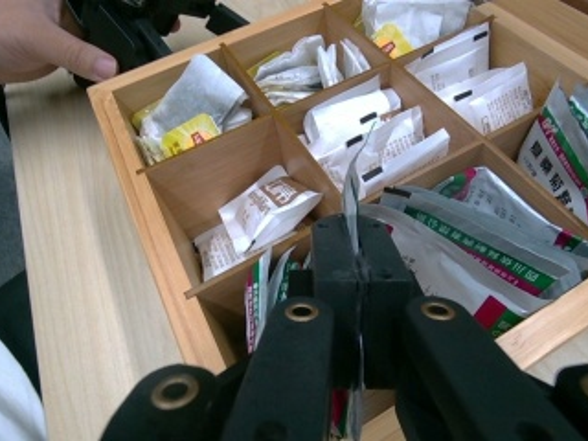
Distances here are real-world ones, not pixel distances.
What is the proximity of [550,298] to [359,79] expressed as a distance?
0.14 meters

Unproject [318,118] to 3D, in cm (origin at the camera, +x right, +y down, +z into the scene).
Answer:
(1.3, -5.2, 20.5)

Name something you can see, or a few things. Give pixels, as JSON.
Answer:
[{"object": "thin silver sachet", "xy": [353, 195]}]

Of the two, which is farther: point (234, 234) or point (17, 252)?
point (17, 252)

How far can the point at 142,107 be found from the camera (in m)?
0.24

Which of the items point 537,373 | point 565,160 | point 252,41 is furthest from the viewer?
point 252,41

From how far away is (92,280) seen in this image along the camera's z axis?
24.3 centimetres

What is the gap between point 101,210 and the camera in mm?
271

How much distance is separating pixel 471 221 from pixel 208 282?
0.327 ft

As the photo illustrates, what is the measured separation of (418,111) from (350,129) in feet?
0.12

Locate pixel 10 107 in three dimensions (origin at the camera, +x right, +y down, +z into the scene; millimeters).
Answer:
(-240, -96, 346)

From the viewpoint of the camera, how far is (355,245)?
9.4 cm

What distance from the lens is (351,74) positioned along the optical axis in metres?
0.23

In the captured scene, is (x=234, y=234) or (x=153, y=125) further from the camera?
(x=153, y=125)

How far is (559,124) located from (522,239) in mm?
60

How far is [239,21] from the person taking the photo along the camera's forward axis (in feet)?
1.07

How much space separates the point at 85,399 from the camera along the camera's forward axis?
20.5 centimetres

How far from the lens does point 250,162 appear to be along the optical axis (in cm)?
21.4
